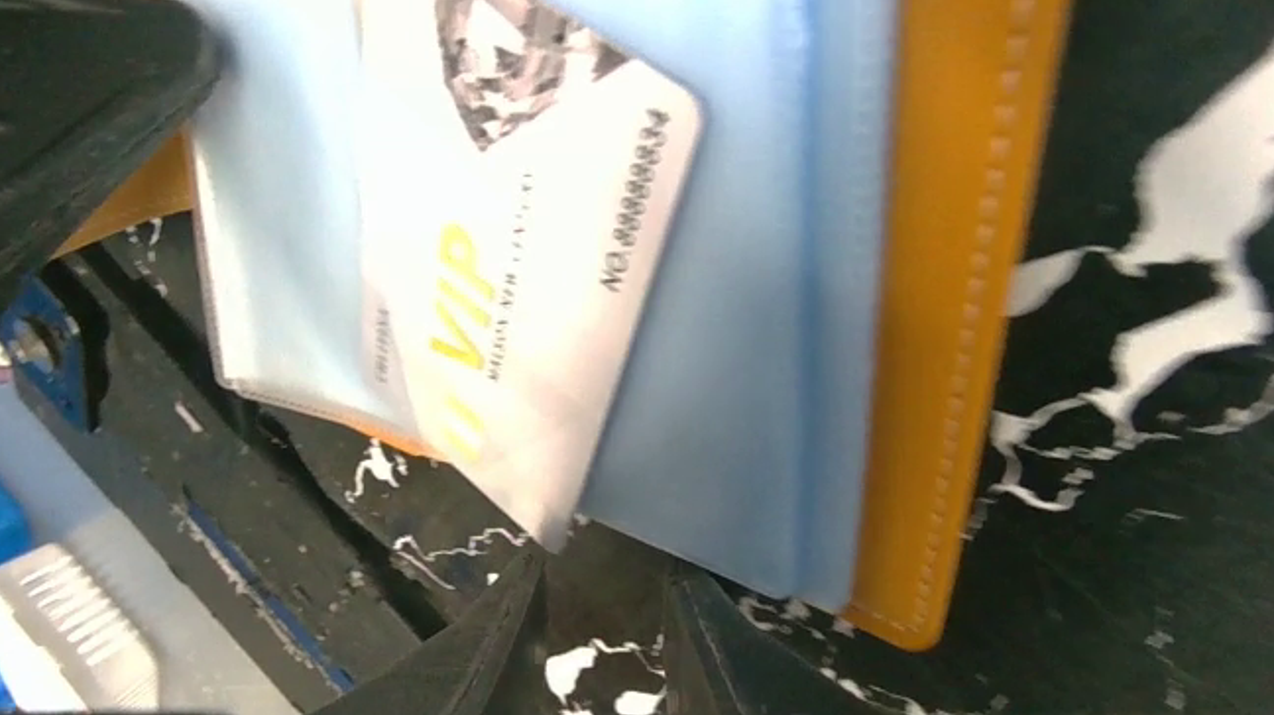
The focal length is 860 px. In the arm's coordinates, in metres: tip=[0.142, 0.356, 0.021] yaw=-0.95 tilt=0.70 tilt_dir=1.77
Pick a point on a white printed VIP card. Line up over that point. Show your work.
White printed VIP card: pixel (529, 132)
Going straight down, the gripper lands at: (635, 540)
Gap right in the picture ~ -0.009 m
Gap up in the picture ~ 0.073 m
Picture right, in the arm's axes = (cos(yaw), sin(yaw)) = (cos(-0.95), sin(-0.95)) = (0.582, -0.813)
Picture up, in the arm's axes = (-sin(yaw), cos(yaw)) = (0.813, 0.582)
Move = gap right * picture right + gap up * picture up = -0.009 * (0.582, -0.813) + 0.073 * (0.813, 0.582) = (0.054, 0.050) m
New position = tip + move = (0.142, 0.356) + (0.054, 0.050) = (0.196, 0.406) m
Distance to move = sqrt(0.054**2 + 0.050**2) = 0.074 m
Lined up before the move (within 0.02 m)? 0.074 >= 0.02, so no
